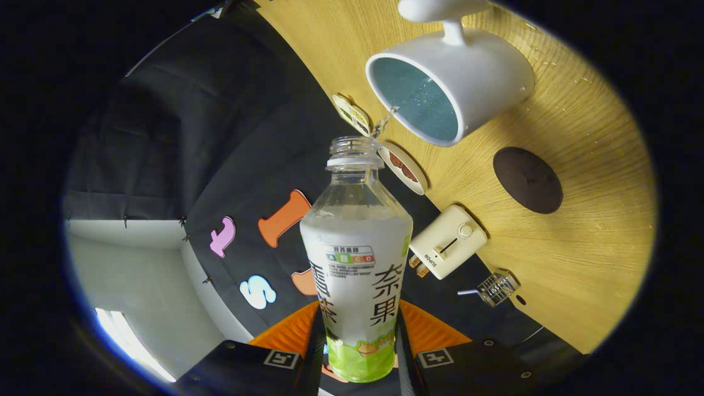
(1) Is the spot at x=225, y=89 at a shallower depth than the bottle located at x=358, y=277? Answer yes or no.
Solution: No.
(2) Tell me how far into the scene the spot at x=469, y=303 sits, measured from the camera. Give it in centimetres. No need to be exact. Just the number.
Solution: 56
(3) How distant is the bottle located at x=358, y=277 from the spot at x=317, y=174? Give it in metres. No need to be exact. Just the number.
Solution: 0.76
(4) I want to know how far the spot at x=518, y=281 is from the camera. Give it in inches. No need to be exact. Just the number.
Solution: 13
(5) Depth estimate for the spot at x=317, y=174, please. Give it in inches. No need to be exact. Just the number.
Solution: 32
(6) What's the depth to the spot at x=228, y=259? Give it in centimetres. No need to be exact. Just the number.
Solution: 92
